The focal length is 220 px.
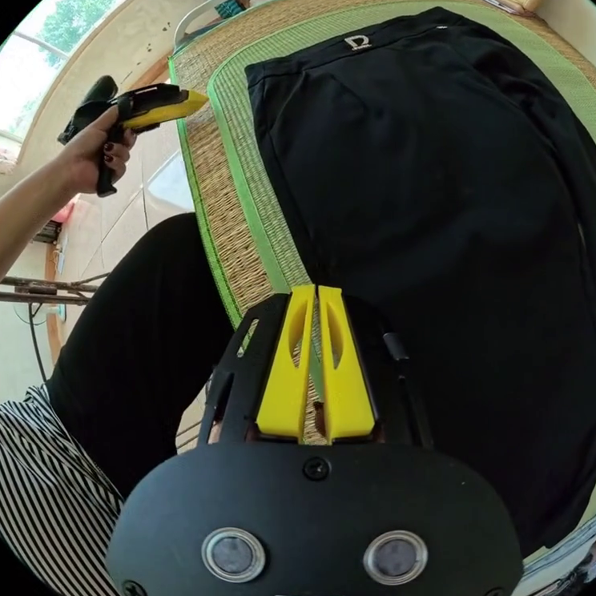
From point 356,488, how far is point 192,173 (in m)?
0.30

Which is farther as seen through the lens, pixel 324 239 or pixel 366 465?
pixel 324 239

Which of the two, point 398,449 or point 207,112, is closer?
point 398,449

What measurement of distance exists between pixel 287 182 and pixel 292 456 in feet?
0.66

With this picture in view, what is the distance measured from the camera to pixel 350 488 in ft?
0.13

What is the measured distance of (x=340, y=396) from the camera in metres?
0.07

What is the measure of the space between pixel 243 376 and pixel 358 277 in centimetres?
12.8

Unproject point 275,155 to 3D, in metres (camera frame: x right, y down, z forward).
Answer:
(-0.024, -0.138, 0.194)

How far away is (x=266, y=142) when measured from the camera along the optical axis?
197 millimetres

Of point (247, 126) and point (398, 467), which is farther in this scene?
point (247, 126)

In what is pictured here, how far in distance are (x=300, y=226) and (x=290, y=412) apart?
154 mm

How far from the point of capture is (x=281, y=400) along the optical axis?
0.07 meters

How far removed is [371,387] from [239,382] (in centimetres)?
4.4

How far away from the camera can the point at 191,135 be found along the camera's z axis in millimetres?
238

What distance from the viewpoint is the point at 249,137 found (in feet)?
0.68

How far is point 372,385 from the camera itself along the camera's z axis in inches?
2.71

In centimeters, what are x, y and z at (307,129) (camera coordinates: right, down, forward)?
(0.6, -16.6, 18.6)

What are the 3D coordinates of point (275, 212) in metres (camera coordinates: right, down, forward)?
(-0.021, -0.075, 0.191)

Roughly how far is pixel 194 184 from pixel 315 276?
184 millimetres

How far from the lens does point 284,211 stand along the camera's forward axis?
188mm

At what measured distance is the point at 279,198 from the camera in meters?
0.19
